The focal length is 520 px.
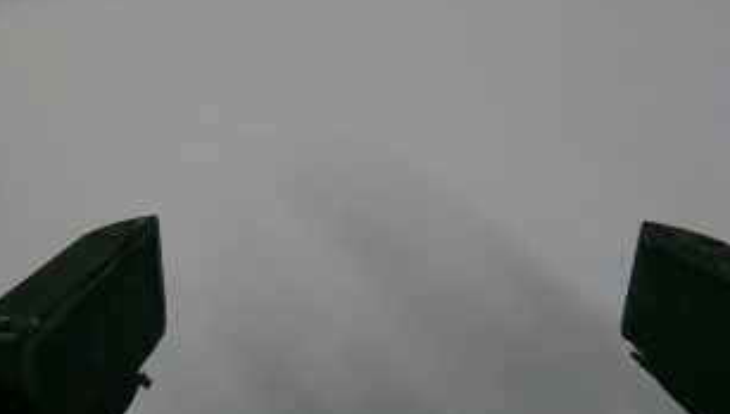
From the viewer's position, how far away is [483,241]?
0.588 ft

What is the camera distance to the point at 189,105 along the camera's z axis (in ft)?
0.728

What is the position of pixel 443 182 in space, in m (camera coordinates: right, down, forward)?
(0.029, -0.009, 0.195)

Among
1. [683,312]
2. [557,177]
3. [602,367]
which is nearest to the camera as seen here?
[683,312]

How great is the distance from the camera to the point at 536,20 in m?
0.258

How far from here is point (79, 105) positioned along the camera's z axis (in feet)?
0.732

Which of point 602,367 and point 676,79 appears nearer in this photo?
point 602,367

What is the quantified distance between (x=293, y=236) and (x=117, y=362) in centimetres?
10.8

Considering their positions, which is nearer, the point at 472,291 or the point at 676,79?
the point at 472,291

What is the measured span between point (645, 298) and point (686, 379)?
1.3 cm

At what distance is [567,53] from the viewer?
24.2cm

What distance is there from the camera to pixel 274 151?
20.5 centimetres

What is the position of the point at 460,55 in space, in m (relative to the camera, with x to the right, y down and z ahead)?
(0.044, -0.070, 0.241)

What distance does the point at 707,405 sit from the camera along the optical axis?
7.6 centimetres

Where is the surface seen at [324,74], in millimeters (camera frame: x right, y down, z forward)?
(-19, -60, 234)

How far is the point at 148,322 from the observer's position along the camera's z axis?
0.085 metres

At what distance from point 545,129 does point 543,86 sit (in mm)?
27

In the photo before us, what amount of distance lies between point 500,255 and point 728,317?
10.4 cm

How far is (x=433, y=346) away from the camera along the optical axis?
0.156 m

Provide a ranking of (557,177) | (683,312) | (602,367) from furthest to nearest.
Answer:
(557,177)
(602,367)
(683,312)

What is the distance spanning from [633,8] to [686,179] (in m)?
0.115

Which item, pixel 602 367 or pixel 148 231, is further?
pixel 602 367

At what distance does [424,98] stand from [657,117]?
9.6 centimetres
